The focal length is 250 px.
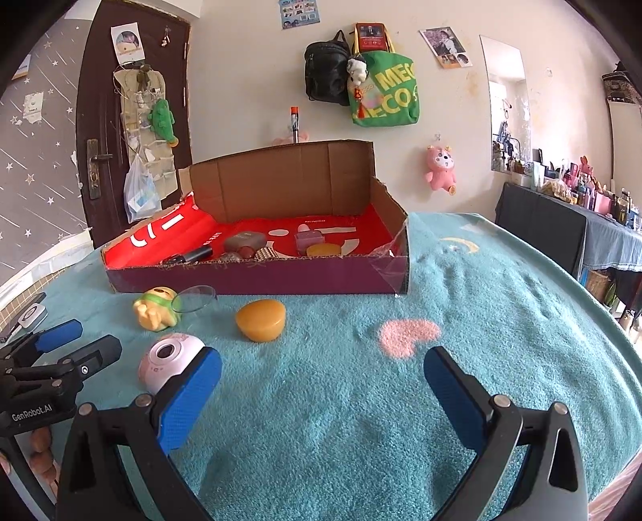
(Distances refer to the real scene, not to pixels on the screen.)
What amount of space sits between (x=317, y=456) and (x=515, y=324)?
18.0cm

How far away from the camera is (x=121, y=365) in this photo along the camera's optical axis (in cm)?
14.1

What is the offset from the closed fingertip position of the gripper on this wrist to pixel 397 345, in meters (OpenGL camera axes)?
(0.051, -0.010, -0.029)

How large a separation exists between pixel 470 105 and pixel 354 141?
1113 millimetres

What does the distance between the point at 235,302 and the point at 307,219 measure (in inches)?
9.99

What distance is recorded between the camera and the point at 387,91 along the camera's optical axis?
810mm

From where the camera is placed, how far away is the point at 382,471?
0.084 m

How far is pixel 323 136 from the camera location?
3.632ft

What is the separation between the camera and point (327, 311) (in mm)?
199

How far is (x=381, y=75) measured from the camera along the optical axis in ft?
2.522

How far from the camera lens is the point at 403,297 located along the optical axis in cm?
20.9

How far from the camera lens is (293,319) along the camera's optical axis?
0.194 metres

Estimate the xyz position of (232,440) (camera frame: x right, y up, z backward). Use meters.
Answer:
(-0.046, -0.085, -0.102)

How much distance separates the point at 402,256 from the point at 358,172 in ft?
0.869

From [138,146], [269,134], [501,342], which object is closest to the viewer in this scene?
[501,342]

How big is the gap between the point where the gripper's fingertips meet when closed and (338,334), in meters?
0.047

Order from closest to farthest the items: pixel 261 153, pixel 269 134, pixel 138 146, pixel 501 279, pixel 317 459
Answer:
pixel 317 459 < pixel 501 279 < pixel 261 153 < pixel 138 146 < pixel 269 134

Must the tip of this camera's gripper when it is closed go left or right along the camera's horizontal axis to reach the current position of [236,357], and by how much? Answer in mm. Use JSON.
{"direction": "left", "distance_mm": 61}

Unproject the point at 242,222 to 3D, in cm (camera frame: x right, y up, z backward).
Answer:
(-14.8, 10.4, -43.4)

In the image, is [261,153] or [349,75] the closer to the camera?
[261,153]

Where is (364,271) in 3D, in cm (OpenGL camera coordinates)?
(3.4, 0.6, -19.8)

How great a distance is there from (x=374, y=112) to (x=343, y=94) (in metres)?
0.169

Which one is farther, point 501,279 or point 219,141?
point 219,141

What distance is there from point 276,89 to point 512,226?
1.431 meters

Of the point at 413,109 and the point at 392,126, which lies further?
the point at 392,126

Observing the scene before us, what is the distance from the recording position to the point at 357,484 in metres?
0.079

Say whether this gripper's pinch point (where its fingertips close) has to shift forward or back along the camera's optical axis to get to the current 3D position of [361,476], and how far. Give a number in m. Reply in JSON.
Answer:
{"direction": "back", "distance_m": 0.046}
